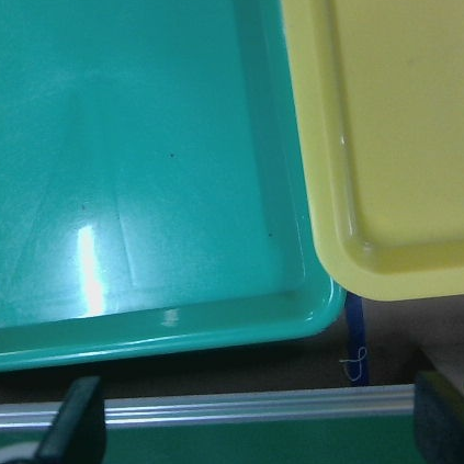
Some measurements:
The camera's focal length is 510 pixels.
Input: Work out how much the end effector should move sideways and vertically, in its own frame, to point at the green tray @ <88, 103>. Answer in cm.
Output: Left 9.1 centimetres, then up 10.1 centimetres
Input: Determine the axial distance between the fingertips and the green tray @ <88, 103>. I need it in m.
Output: 0.159 metres
